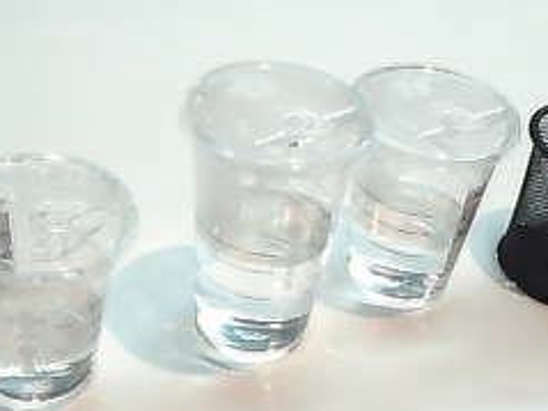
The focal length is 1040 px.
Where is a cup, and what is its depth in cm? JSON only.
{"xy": [33, 228], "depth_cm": 51.1}
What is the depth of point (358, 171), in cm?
57.2
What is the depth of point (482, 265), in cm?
66.1
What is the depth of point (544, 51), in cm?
90.8
